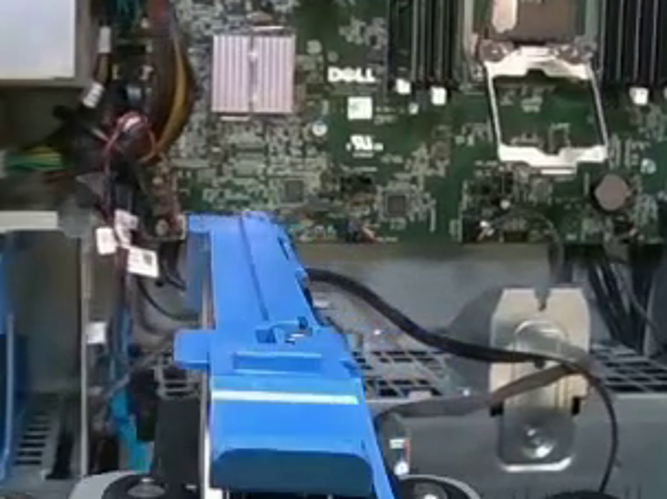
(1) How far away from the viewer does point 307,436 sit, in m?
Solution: 0.107
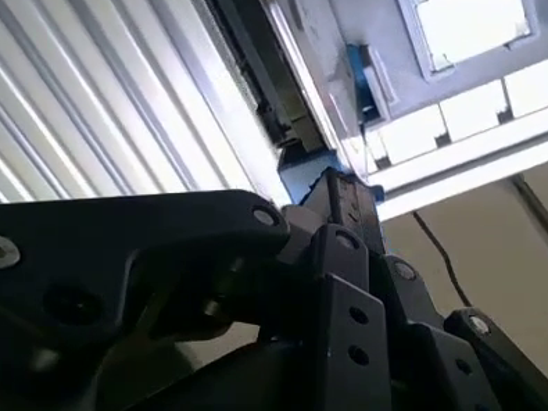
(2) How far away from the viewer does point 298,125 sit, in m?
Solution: 0.173
